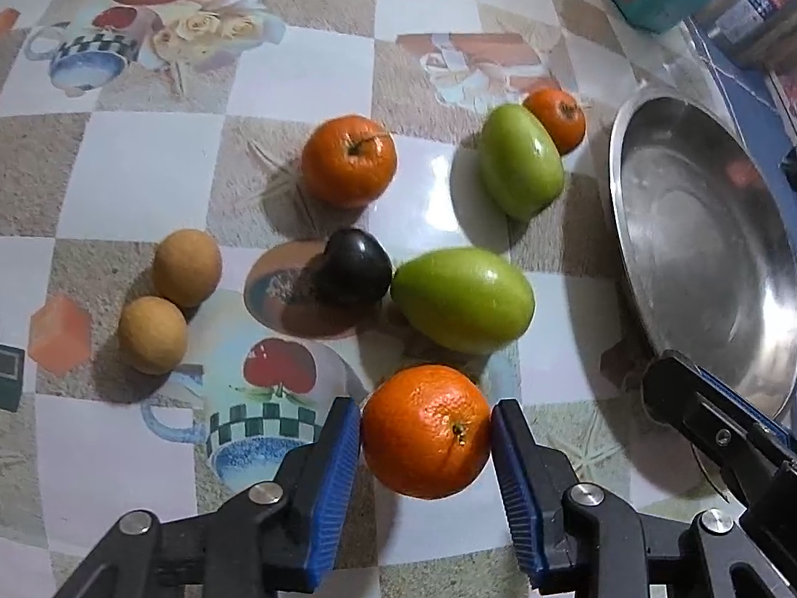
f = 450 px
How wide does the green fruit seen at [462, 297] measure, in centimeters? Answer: Around 5.1 centimeters
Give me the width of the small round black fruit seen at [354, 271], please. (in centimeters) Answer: Around 2.6 centimeters
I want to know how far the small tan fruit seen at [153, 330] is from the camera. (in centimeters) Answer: Around 12.1 centimeters
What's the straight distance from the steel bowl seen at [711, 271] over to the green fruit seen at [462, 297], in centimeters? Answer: Around 21.6 centimeters
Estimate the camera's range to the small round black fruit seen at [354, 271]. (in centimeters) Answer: Around 15.2 centimeters
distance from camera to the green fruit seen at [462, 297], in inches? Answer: Around 6.0 inches
